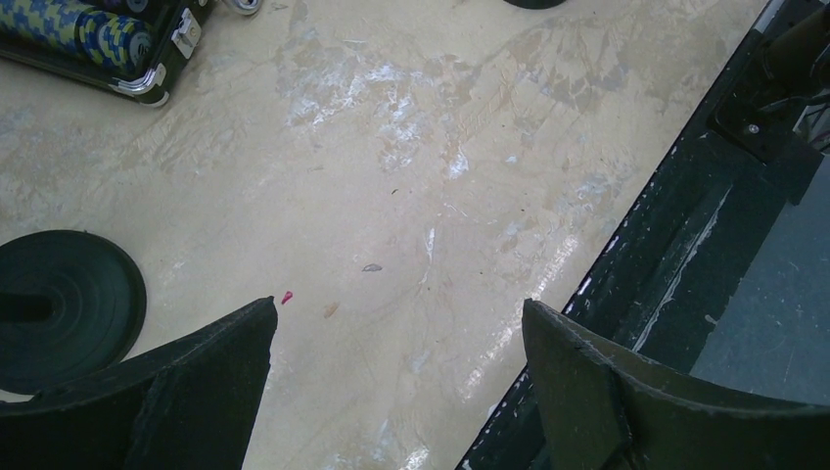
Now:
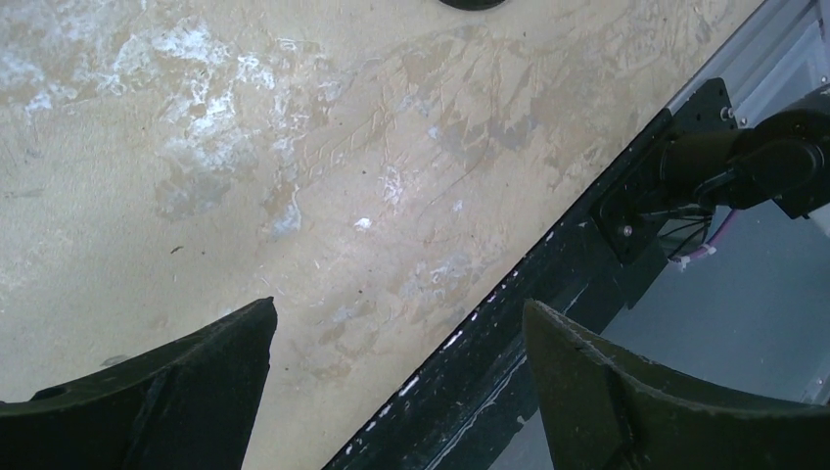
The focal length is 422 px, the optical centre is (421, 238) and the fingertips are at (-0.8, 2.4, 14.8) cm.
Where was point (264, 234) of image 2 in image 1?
[446, 175]
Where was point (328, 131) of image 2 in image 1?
[472, 104]
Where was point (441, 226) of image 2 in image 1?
[573, 155]
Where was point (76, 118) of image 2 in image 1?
[334, 123]
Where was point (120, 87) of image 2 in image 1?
[353, 103]
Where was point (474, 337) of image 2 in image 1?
[631, 241]
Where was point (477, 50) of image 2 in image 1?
[561, 32]
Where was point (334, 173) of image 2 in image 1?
[483, 130]
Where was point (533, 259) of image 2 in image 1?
[665, 171]
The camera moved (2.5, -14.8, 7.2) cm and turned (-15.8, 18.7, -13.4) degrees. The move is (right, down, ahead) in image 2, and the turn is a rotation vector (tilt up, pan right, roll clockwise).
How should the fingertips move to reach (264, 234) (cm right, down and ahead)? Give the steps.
Match in image 1: (446, 175)
Lens distortion: small
Corrected for the turn = (446, 175) rotated by (15.8, -18.7, 13.4) degrees = (333, 35)
Shift in y = 35 − 234 = -199 px
Pixels from centre = 35 − 238 = -203 px
Depth = (focal length × move down − pixels from centre × move ahead) / shift = (422 × (-14.8) − (-203) × 7.2) / (-199) = (-6245.6 − (-1461.6)) / (-199) = -4784 / (-199) = 24.0 cm
Right of the camera = (x − centre x) × depth / focal length = (264 − 421) × 24.0 / 422 = -8.9 cm
Down from the camera = (y − centre y) × depth / focal length = (234 − 238) × 24.0 / 422 = -0.2 cm
Offset = (right, down, depth) − fingertips = (-8.9, -0.2, 24.0) − (-0.8, 2.4, 14.8) = (-8.1, -2.6, 9.2) cm
Would closing now pinch that exact spot? no
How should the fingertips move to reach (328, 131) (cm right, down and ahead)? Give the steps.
Match in image 1: (472, 104)
Lens distortion: small
Corrected for the turn = (472, 104) rotated by (15.8, -18.7, 13.4) degrees = (380, -39)
Shift in y = -39 − 131 = -170 px
Pixels from centre = -39 − 238 = -277 px
Depth = (focal length × move down − pixels from centre × move ahead) / shift = (422 × (-14.8) − (-277) × 7.2) / (-170) = (-6245.6 − (-1994.4)) / (-170) = -4251.2 / (-170) = 25.0 cm
Right of the camera = (x − centre x) × depth / focal length = (328 − 421) × 25.0 / 422 = -5.5 cm
Down from the camera = (y − centre y) × depth / focal length = (131 − 238) × 25.0 / 422 = -6.3 cm
Offset = (right, down, depth) − fingertips = (-5.5, -6.3, 25.0) − (-0.8, 2.4, 14.8) = (-4.7, -8.7, 10.2) cm
Would closing now pinch that exact spot? no
